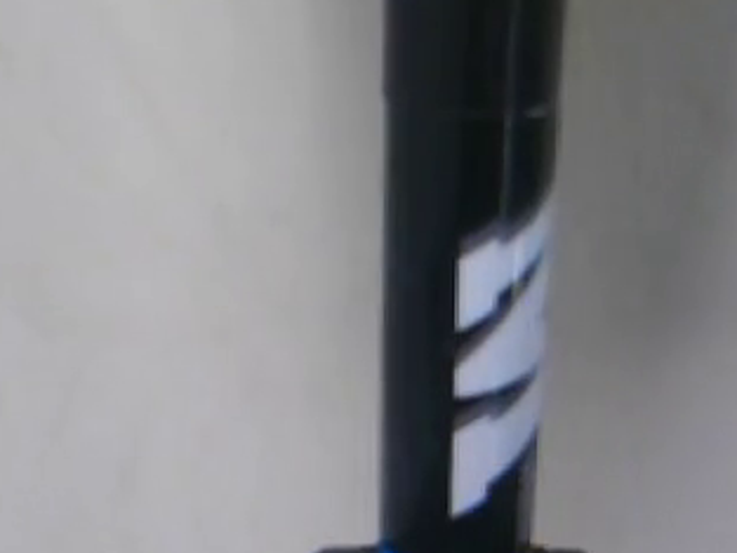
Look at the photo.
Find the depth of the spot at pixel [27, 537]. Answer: It's 7 in away.
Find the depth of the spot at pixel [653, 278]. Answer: It's 6 in away.
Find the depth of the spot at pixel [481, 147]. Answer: It's 3 in away.
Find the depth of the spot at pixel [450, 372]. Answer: It's 4 in away.
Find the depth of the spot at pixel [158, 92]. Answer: It's 6 in away.
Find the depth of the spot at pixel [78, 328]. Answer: It's 7 in away.
